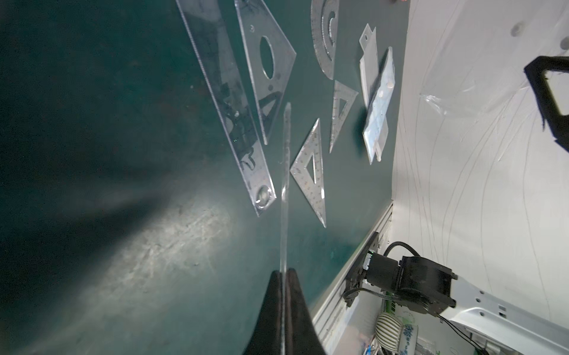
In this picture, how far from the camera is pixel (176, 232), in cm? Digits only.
11.5
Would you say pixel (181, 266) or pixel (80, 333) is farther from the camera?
pixel (181, 266)
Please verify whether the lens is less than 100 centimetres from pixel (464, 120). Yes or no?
yes
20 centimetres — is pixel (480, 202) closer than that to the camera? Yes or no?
no
